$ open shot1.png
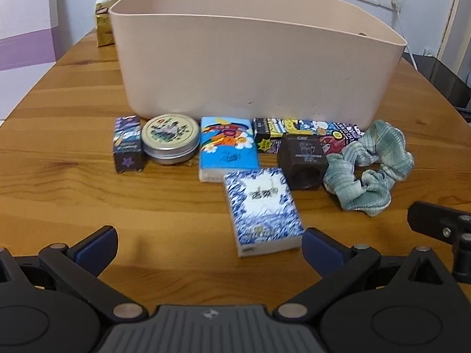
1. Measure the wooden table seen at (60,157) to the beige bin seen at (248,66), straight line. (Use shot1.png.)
About 19.2 cm.
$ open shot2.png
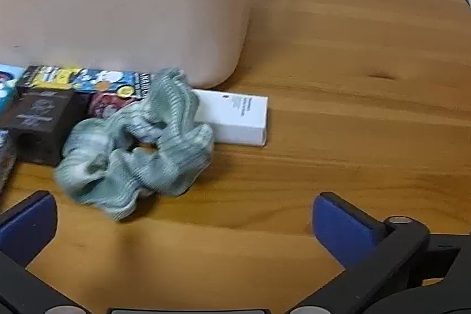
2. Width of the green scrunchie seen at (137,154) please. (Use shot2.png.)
About 5.5 cm.
